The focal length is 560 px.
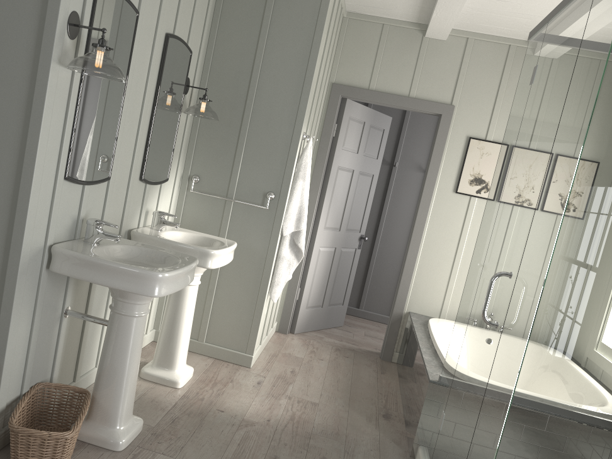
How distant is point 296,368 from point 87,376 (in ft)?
5.32

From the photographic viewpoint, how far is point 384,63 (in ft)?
15.3

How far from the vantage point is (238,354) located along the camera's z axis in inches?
154

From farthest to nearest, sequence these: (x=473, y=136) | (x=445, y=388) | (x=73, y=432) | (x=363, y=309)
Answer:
(x=363, y=309)
(x=473, y=136)
(x=445, y=388)
(x=73, y=432)

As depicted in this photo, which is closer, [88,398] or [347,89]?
[88,398]

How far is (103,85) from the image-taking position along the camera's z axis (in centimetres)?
247

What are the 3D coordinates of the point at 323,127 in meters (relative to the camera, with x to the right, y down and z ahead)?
(0.15, -0.86, 4.72)

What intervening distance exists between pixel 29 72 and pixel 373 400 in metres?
2.94

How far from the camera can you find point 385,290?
6.10 meters

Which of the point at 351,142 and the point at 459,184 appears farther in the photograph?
the point at 351,142

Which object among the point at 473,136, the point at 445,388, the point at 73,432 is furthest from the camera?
the point at 473,136

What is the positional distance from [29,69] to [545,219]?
1.98 m

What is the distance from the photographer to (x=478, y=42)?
14.9 ft

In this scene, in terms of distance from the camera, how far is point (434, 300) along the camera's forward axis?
475 centimetres

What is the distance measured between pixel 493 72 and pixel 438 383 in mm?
2656

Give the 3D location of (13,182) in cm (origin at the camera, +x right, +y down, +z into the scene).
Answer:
(-116, -19, 213)

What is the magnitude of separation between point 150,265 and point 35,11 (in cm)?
123

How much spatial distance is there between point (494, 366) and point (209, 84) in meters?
2.61

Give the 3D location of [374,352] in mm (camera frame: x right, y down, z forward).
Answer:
(600, 1092, 4971)

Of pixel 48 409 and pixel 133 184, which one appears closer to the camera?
pixel 48 409

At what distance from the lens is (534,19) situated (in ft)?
13.1

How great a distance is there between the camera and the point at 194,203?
12.7ft

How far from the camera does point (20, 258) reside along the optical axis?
7.03 ft
